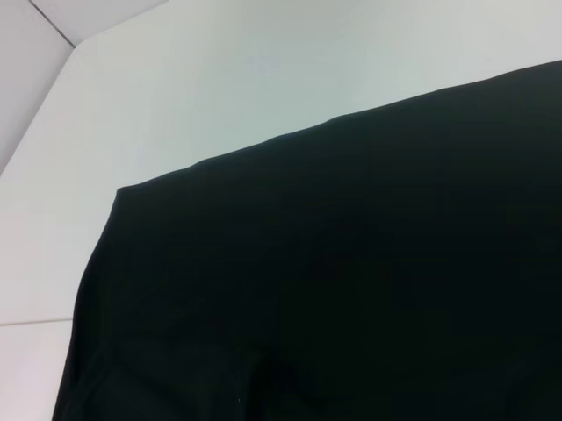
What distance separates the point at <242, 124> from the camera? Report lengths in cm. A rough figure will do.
59 cm from the camera.

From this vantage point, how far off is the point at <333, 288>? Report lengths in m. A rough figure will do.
Roughly 0.40 m.

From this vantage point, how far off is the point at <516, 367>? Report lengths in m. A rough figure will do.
0.31 m.

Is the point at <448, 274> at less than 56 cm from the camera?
yep

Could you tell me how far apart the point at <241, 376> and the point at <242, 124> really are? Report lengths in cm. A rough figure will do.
About 30 cm, straight-line.

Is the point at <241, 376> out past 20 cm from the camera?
yep

